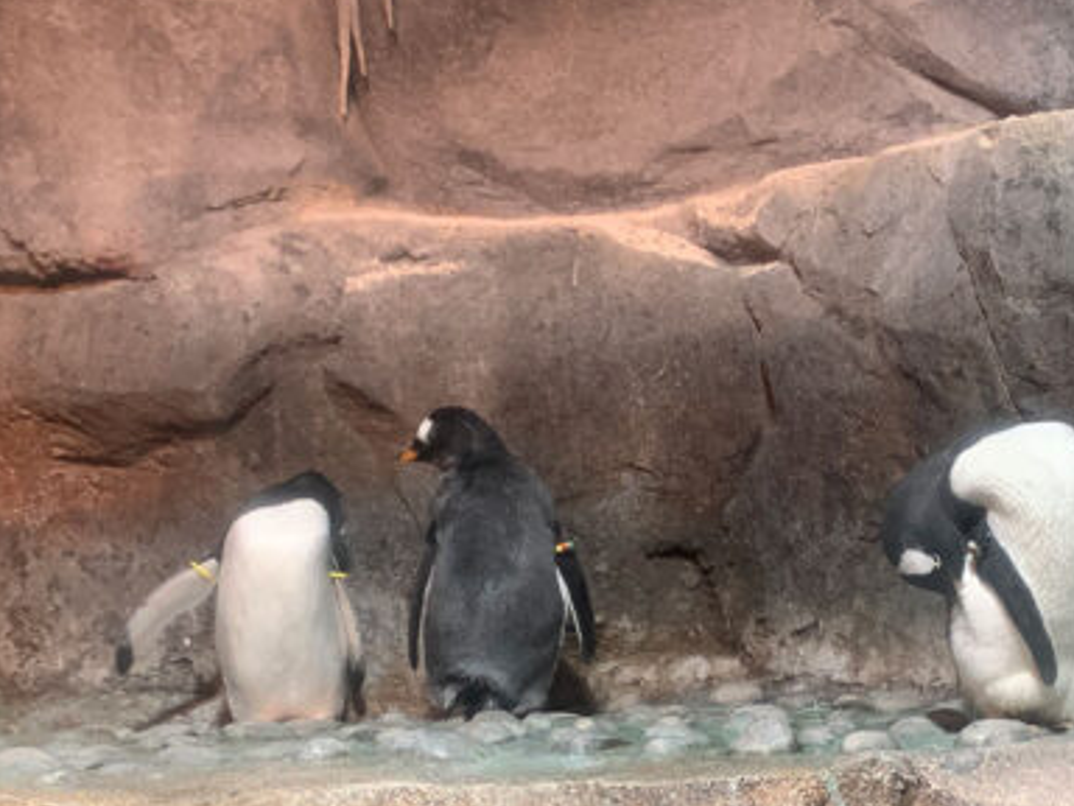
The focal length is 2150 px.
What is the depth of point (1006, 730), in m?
5.02
